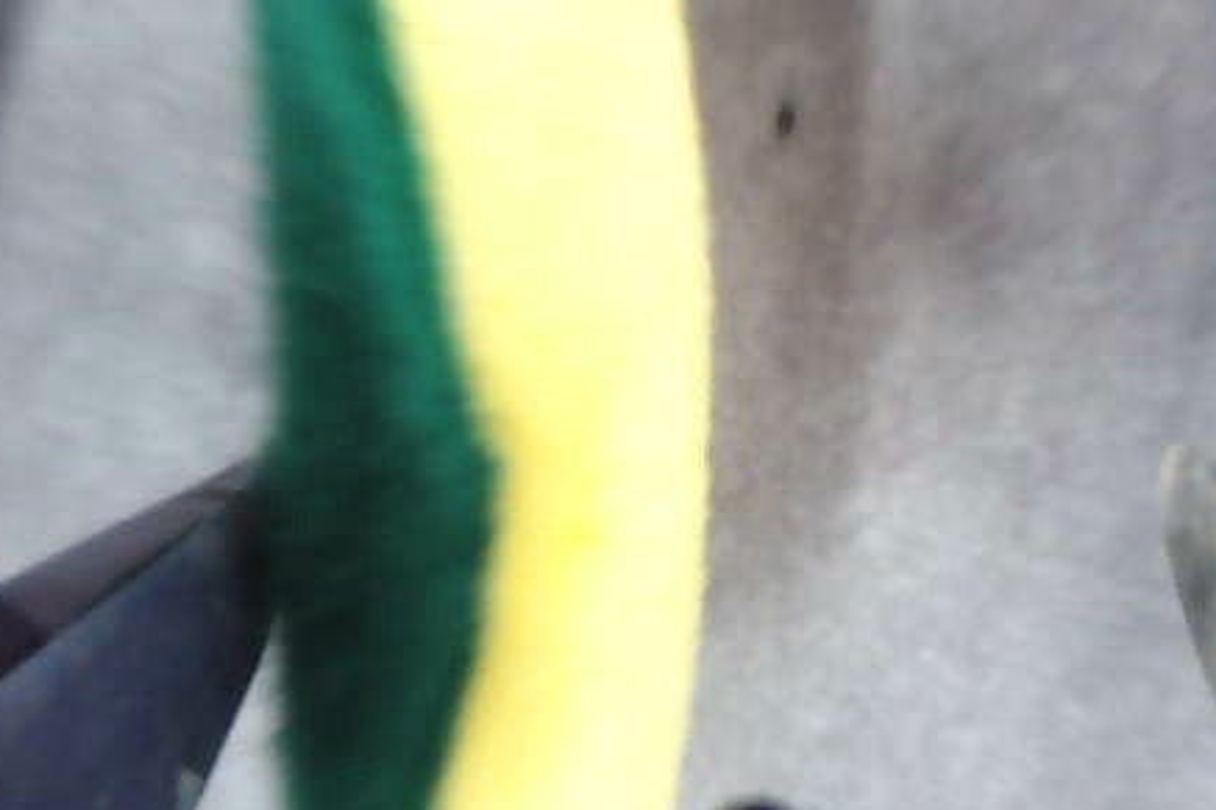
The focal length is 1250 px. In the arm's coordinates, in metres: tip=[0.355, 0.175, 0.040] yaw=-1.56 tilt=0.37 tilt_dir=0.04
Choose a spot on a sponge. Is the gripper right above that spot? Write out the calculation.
Sponge: pixel (482, 474)
Where the gripper would land: (736, 447)
Error right in the image: about -0.020 m
Error up in the image: about 0.007 m (as if seen from straight overhead; perspective puts the point's pixel below the landing spot)
Image right, in the arm's axes = (cos(yaw), sin(yaw)) = (cos(-1.56), sin(-1.56)) = (0.011, -1.000)
Image up, in the arm's axes = (-sin(yaw), cos(yaw)) = (1.000, 0.011)
Move = error right * image right + error up * image up = -0.020 * (0.011, -1.000) + 0.007 * (1.000, 0.011) = (0.007, 0.020) m
Goal = tip + move = (0.355, 0.175) + (0.007, 0.020) = (0.362, 0.195) m
Distance to move = sqrt(0.007^2 + 0.020^2) = 0.021 m
Lined up (within 0.02 m)? 0.021 >= 0.02, so no
